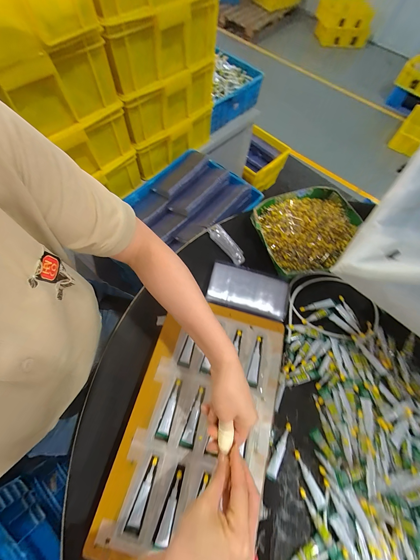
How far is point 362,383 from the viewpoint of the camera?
398 mm

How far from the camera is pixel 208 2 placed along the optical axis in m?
0.506

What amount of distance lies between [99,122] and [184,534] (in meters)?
0.787

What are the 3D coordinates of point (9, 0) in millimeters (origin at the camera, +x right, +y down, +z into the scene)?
(-309, -431, 331)

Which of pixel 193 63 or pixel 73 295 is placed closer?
pixel 73 295

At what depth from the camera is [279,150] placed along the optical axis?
133.4 cm

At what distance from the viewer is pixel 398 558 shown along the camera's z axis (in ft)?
1.038

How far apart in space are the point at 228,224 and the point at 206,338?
0.355 metres

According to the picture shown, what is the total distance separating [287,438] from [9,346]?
1.382 ft

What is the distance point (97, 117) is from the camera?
544 mm

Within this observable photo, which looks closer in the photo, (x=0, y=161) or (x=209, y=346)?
(x=0, y=161)

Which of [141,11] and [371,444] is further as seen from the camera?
[141,11]

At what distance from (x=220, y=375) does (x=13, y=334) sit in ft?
0.699

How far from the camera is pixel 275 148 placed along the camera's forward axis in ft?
4.414

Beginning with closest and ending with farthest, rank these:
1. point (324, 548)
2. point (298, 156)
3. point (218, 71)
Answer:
point (324, 548)
point (218, 71)
point (298, 156)

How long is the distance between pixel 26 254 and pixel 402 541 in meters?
0.619

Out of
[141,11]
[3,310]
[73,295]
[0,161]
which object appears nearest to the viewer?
[0,161]

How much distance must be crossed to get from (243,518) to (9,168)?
1.231 ft

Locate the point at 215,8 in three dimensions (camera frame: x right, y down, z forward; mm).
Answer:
(13, -695, 549)

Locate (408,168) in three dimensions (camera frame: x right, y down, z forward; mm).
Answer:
(403, -226, 436)

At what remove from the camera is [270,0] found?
1232mm

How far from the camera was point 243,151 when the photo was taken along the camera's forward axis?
1149 mm

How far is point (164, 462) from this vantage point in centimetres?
32.8
